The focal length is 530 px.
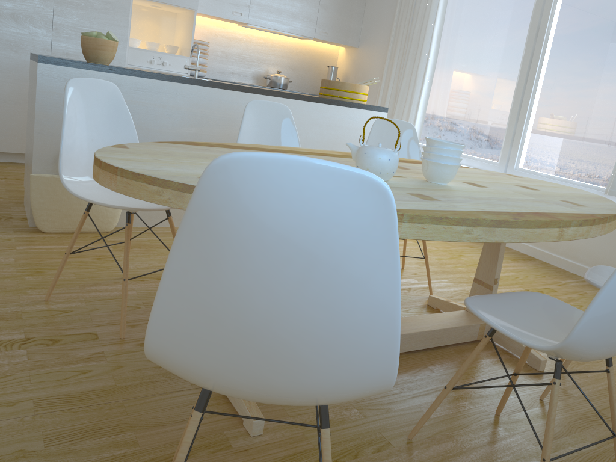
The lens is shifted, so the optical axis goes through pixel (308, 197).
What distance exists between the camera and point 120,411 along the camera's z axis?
60.9 inches

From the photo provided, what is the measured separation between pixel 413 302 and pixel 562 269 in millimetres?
1737

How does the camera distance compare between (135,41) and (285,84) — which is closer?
(135,41)

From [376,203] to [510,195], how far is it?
138cm

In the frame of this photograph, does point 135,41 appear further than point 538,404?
Yes

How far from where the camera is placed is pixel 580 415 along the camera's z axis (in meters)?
1.92

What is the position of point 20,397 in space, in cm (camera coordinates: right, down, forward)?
(-83, 58, 154)

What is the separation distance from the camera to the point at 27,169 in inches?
128

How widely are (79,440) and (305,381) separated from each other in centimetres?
87

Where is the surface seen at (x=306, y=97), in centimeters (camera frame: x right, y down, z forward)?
(-1, -70, 369)

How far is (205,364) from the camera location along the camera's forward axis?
2.86 feet

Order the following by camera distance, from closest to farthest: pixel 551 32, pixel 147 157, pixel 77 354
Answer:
pixel 147 157
pixel 77 354
pixel 551 32

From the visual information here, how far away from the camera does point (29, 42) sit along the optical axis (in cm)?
433

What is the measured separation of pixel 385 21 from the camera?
18.9 feet

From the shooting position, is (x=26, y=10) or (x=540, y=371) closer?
(x=540, y=371)

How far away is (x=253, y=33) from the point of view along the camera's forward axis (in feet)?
19.3

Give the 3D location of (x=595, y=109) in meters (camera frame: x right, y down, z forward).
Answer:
(2.07, -0.63, 3.84)

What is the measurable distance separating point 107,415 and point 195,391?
28 centimetres

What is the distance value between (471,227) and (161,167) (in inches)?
33.2

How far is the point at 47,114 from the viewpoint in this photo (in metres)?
2.91

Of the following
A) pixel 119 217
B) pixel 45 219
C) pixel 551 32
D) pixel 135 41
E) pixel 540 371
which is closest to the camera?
pixel 540 371

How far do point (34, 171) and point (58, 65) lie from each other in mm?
593

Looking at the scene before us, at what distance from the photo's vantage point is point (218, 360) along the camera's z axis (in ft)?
2.83
